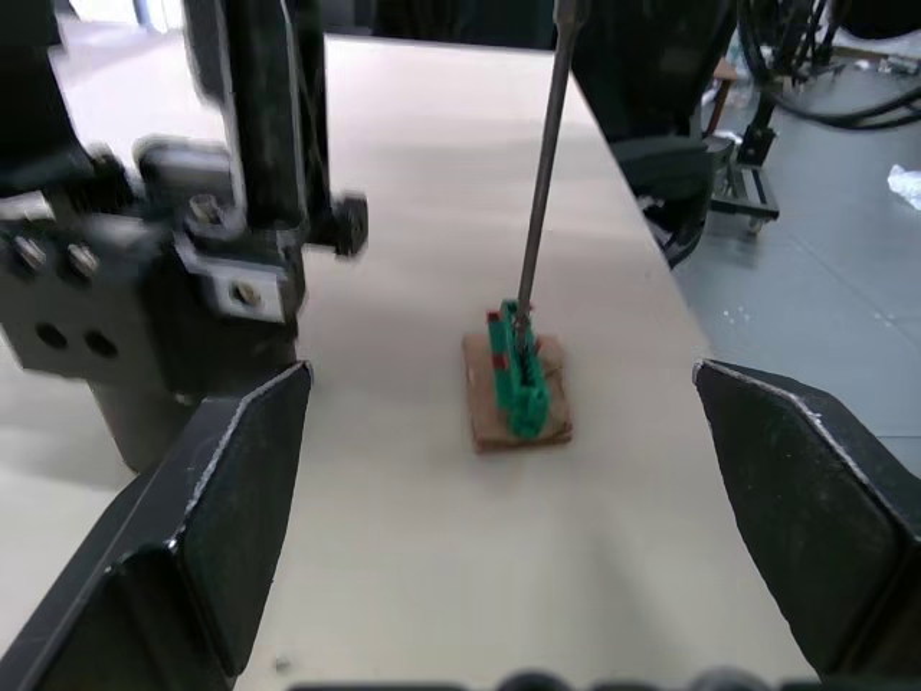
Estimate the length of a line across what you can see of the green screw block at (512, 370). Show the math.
Physical size: about 1.3 cm
Edges: (494, 375), (540, 364)
Apparent size = sqrt((540 - 494)^2 + (375 - 364)^2) = 47 px
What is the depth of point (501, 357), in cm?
15.7
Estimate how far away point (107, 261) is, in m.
0.10
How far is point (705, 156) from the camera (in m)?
0.89
